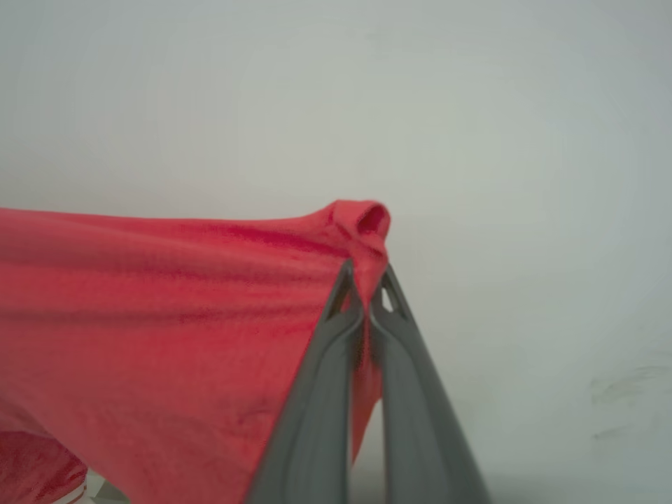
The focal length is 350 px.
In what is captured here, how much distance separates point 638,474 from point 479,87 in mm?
597

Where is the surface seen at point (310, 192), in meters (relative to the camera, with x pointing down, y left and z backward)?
(-0.052, 0.022, -0.299)

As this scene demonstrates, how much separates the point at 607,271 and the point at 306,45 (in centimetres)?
34.5

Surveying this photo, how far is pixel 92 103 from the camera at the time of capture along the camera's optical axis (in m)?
0.282

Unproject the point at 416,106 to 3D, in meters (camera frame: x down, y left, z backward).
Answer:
(-0.115, -0.063, -0.263)

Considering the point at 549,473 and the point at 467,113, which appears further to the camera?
the point at 549,473

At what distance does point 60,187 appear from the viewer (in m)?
0.313

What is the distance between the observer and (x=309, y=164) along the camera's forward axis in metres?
0.288

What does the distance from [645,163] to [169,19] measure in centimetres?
43.7

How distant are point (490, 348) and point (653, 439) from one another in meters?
0.307

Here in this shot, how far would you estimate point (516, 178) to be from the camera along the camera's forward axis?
27.9 centimetres

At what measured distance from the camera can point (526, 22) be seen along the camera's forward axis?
0.267m

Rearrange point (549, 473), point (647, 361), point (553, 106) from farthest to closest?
1. point (549, 473)
2. point (647, 361)
3. point (553, 106)

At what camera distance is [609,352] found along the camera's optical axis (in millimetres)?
352

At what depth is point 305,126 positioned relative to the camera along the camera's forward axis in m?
0.277

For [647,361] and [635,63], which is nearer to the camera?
[635,63]

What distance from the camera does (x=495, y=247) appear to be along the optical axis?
307 mm
